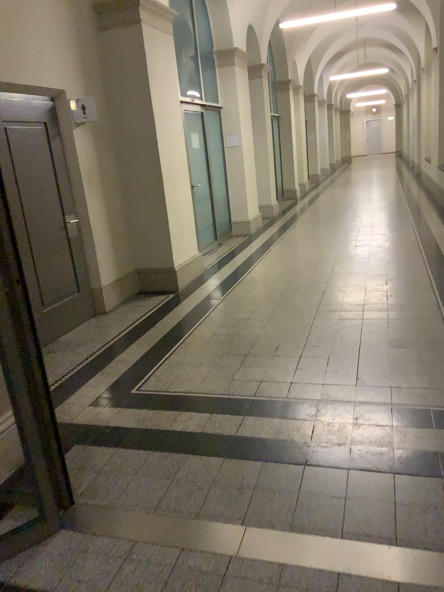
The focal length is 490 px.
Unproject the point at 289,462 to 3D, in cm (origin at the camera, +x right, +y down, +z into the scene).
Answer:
(33, 83, 238)

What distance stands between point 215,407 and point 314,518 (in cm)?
110

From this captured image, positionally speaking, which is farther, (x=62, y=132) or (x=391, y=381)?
(x=62, y=132)

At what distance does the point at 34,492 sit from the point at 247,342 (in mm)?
2065

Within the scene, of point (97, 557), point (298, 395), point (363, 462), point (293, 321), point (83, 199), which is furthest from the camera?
point (83, 199)

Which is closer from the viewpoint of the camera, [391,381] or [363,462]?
[363,462]

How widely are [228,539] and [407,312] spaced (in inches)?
109

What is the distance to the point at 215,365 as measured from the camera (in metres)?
3.58

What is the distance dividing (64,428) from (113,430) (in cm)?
31

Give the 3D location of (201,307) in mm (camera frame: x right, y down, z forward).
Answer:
(-196, 179, 4879)

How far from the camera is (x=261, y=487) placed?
2.22 meters

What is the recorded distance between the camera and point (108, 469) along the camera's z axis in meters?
2.47

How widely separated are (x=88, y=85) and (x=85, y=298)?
2.11 meters

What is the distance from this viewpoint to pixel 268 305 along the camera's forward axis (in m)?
4.72

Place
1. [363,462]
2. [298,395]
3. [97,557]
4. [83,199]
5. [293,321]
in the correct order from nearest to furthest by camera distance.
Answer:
[97,557]
[363,462]
[298,395]
[293,321]
[83,199]

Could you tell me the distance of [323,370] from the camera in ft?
10.8

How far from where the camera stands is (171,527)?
6.70 ft

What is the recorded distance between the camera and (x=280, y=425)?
271 cm

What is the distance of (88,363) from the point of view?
3.82 meters

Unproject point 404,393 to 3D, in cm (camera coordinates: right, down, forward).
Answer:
(108, 61, 289)

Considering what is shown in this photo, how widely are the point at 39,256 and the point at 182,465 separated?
8.46 feet

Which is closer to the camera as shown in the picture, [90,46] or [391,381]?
[391,381]

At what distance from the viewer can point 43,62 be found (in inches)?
167
